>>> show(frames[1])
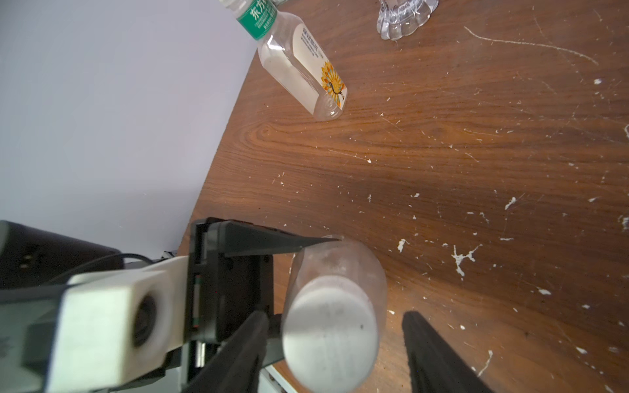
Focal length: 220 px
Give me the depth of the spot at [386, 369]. approximately 22 cm
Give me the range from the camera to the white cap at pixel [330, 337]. approximately 8 cm
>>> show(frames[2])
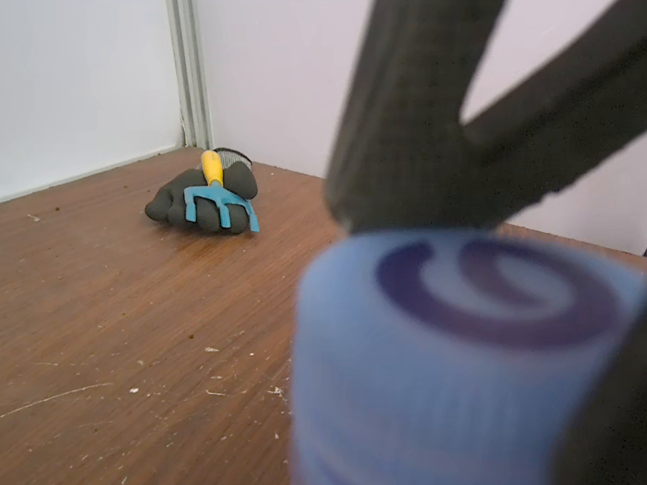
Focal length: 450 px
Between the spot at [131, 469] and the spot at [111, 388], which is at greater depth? the spot at [111, 388]
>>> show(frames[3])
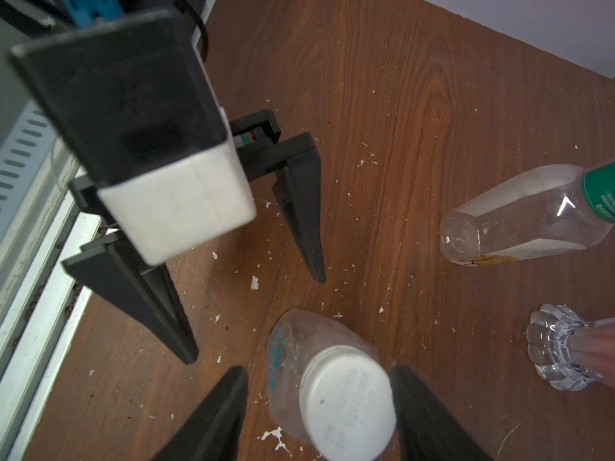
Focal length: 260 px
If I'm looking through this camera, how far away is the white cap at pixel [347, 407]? approximately 11 cm
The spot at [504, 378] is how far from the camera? approximately 30 cm
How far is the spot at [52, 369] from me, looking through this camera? approximately 22 cm
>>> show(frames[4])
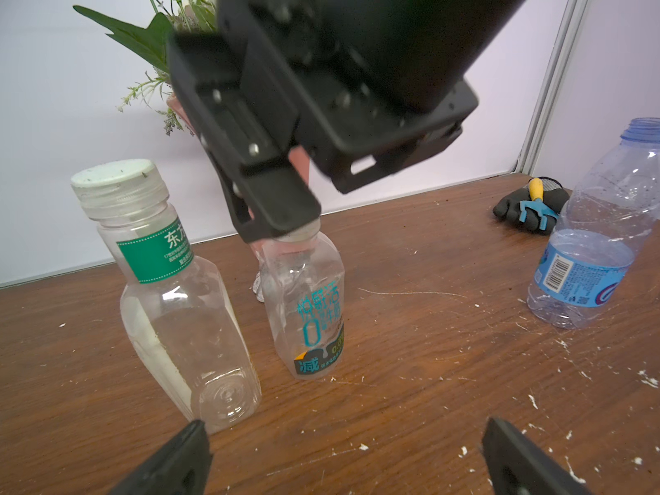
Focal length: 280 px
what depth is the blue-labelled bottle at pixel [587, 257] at approximately 25 cm
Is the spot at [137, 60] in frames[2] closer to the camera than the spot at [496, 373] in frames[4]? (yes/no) no
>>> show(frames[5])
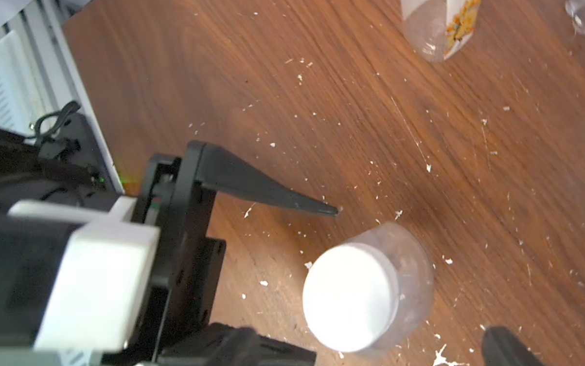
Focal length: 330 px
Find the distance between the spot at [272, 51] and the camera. approximately 37 cm
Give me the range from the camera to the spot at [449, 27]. approximately 25 cm
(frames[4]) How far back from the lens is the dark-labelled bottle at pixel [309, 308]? approximately 23 cm
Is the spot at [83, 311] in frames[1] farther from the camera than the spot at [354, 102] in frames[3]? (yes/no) no
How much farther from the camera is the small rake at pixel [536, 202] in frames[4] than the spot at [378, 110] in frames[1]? 17 cm
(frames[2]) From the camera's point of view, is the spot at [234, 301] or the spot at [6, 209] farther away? the spot at [6, 209]
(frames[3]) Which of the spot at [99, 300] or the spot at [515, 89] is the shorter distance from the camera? the spot at [99, 300]
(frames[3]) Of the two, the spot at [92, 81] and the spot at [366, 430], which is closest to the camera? the spot at [92, 81]
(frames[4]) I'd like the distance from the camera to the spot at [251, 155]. approximately 9 cm
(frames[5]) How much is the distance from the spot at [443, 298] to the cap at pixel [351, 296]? approximately 17 cm
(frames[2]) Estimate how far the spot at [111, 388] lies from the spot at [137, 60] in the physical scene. approximately 52 cm
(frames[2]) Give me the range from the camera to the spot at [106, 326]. approximately 37 cm
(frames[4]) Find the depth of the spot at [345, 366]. approximately 28 cm
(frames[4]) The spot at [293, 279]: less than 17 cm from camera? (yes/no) no
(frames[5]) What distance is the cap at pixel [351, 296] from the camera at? approximately 14 cm
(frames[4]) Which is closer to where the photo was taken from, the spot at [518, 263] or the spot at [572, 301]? the spot at [572, 301]
